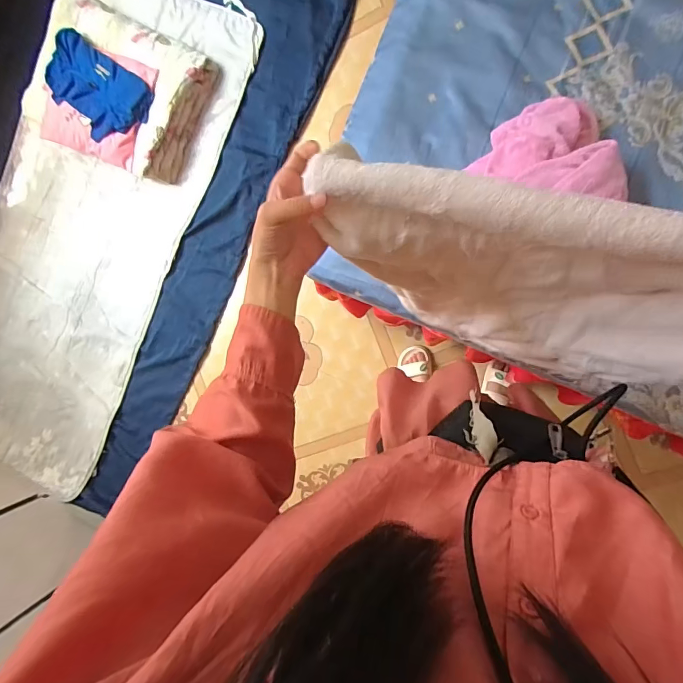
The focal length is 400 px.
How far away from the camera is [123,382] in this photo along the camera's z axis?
168.1cm

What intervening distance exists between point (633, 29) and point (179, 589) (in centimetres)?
116.8

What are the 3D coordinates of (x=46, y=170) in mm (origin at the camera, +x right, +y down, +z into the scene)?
(-1199, -696, 1645)

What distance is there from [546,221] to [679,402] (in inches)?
30.92

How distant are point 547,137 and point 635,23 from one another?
31.9cm

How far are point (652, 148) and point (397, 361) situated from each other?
35.32 inches

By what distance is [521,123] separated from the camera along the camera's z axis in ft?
2.587

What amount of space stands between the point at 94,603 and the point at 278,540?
10.2cm

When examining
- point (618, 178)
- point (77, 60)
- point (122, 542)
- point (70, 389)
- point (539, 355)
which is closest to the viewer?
point (122, 542)

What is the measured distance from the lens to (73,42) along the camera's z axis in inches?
55.08

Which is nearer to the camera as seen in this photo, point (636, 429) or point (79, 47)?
point (636, 429)

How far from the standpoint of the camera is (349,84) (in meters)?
1.410

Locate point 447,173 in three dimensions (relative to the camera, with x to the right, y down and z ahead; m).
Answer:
(0.083, -0.132, 0.316)

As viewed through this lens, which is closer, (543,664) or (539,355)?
(543,664)

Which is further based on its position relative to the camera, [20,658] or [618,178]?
[618,178]

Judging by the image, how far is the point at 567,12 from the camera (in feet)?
2.712

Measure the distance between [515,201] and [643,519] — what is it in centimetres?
23.9

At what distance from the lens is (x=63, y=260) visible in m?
1.698

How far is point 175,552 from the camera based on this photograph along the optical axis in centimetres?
25.2

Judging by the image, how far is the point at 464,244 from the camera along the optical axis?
1.255 feet

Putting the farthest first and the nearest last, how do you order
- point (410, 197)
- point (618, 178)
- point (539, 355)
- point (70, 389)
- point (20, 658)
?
point (70, 389) > point (618, 178) > point (539, 355) > point (410, 197) > point (20, 658)

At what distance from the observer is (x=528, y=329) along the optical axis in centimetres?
54.7

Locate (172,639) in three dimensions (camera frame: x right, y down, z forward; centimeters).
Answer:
(-8.1, 14.3, 19.4)
